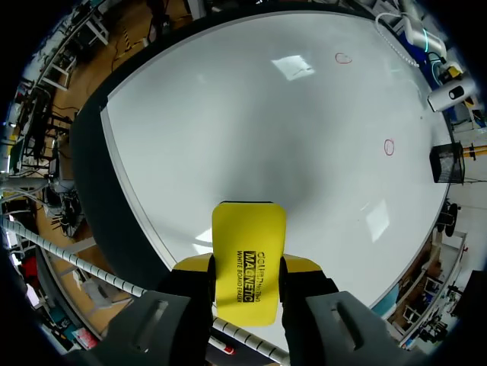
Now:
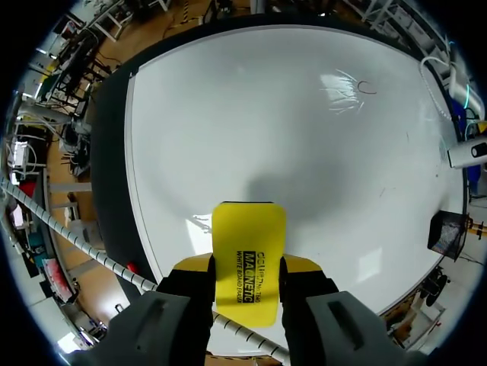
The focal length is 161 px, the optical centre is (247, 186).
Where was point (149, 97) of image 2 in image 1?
[132, 123]
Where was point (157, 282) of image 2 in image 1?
hidden
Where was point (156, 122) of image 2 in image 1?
[150, 146]
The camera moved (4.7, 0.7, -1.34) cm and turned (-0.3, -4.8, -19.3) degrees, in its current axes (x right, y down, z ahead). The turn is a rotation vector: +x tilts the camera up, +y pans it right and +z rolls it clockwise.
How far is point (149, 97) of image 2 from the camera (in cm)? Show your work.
Match in image 1: (132, 123)
Lens distortion: too large to triangulate
Depth ≈ 18.6 cm
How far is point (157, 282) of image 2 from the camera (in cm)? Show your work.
Match in image 1: hidden, so can't triangulate
Depth ≈ 18.7 cm
